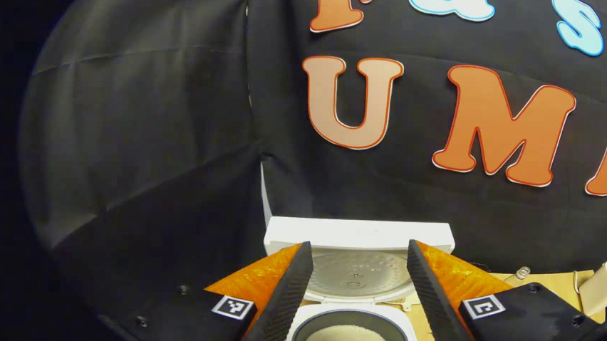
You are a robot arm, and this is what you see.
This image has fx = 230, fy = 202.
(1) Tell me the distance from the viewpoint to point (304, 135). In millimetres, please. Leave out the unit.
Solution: 868
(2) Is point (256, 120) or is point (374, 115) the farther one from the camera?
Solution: point (256, 120)
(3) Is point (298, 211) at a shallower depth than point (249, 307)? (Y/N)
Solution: N
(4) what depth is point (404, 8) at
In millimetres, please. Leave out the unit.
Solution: 433
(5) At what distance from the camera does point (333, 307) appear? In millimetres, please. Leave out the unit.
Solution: 393
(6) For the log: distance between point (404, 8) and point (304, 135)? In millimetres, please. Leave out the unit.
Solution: 618
